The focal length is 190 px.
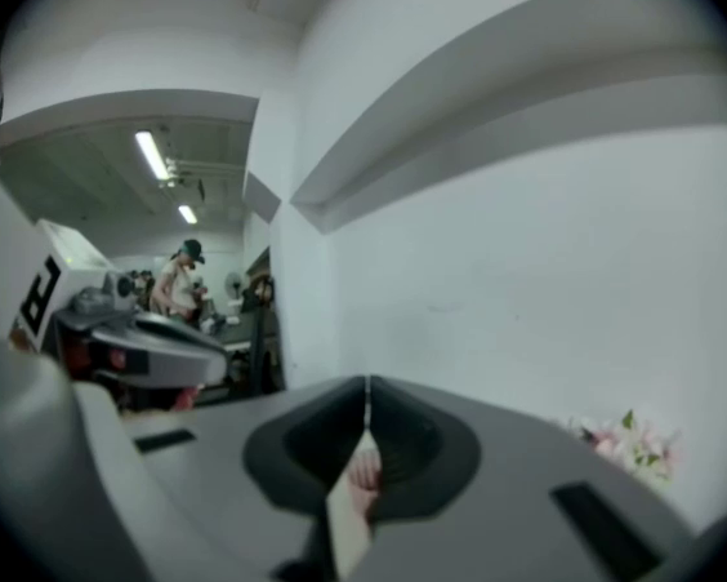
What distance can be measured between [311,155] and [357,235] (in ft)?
1.054

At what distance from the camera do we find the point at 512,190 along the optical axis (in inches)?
10.69

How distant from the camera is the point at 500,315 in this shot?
320 millimetres

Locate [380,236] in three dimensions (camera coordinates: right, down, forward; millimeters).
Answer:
(53, -165, 575)

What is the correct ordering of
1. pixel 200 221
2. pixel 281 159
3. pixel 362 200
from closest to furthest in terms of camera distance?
pixel 362 200 < pixel 281 159 < pixel 200 221

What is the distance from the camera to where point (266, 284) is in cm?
103.6

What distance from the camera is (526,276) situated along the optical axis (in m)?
0.276

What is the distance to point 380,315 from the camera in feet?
2.007

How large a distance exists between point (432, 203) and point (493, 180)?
147mm

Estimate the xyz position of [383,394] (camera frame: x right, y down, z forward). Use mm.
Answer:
(10, 55, 96)

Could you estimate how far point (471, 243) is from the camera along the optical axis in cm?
35.6

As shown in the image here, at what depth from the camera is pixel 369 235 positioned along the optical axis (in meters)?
0.619

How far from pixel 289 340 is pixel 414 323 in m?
0.597

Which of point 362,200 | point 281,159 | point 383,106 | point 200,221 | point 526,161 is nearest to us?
point 526,161

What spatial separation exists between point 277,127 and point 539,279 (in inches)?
45.87

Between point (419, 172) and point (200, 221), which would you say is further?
point (200, 221)

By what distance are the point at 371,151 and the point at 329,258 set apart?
49.6 centimetres

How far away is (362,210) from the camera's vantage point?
0.633 metres

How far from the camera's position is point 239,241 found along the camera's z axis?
18.423ft

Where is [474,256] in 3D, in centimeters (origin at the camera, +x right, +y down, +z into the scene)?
(22.3, -6.8, 35.3)

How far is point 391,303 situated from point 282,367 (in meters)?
0.866

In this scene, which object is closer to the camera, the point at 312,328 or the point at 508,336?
the point at 508,336

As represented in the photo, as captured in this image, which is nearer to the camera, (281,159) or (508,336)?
(508,336)
